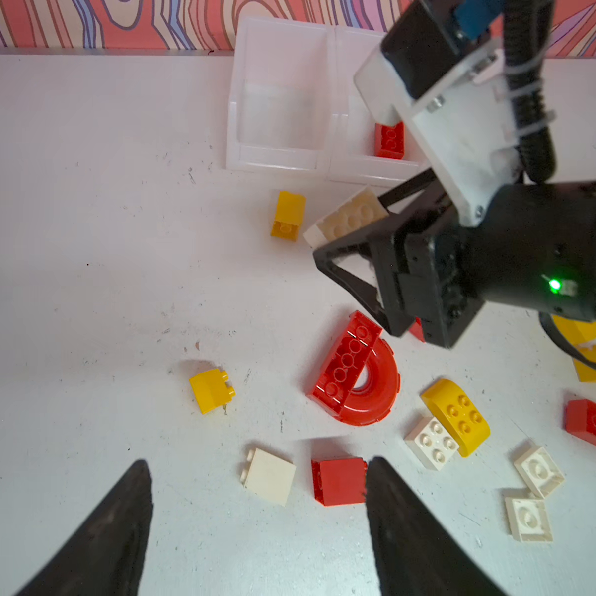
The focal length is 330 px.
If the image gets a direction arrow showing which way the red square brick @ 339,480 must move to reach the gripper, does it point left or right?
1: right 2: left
2
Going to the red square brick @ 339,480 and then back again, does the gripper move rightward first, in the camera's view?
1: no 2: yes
2
